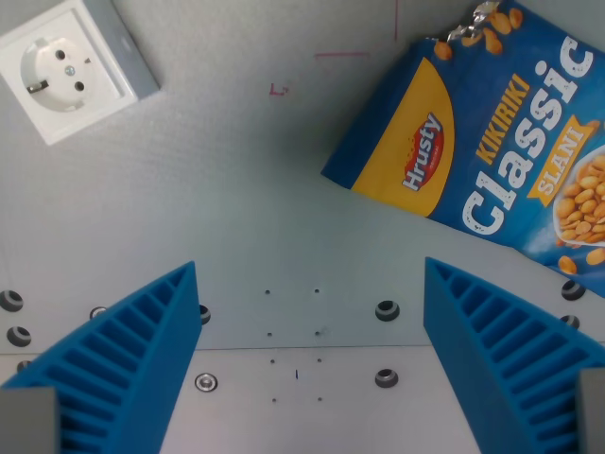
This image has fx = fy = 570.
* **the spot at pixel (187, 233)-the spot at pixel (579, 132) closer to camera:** The spot at pixel (579, 132).
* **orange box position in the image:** No orange box in view.
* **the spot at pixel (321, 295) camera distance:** 51cm.
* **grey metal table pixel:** (284, 189)
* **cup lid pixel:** No cup lid visible.
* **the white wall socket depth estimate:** 37cm.
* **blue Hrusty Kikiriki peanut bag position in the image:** (492, 142)
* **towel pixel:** Not in the image.
